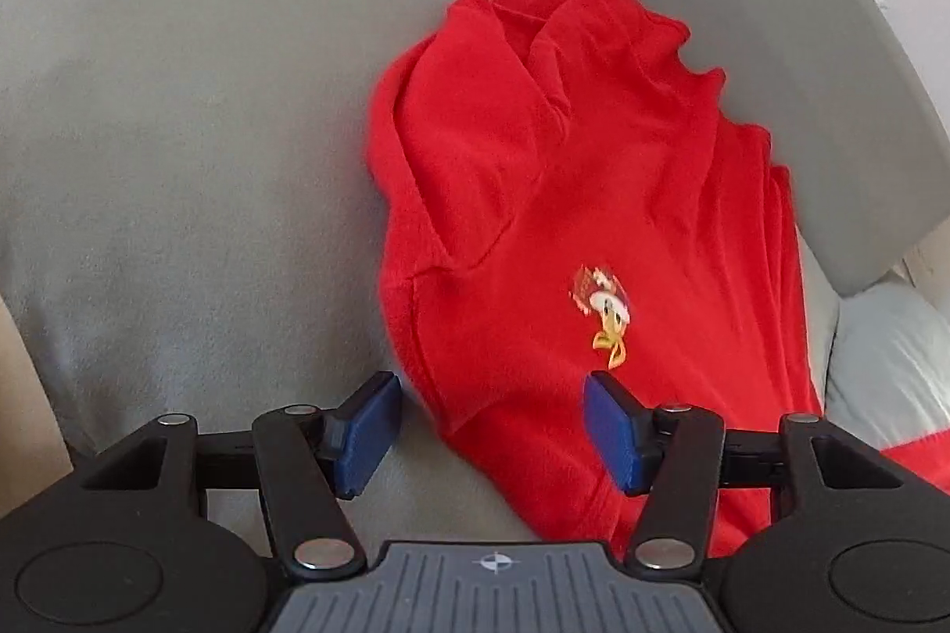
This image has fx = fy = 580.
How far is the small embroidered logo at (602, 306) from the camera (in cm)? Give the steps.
Physical size ≈ 4.6 cm
Edges: (587, 268), (625, 359)
Size in pixels = √((625 − 587)² + (359 − 268)²) = 99 px
Distance from the camera = focal length × physical size / size in pixels = 580 × 4.6 / 99 = 26.9 cm
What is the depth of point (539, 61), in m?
0.344
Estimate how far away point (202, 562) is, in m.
0.053
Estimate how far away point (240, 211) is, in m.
0.154
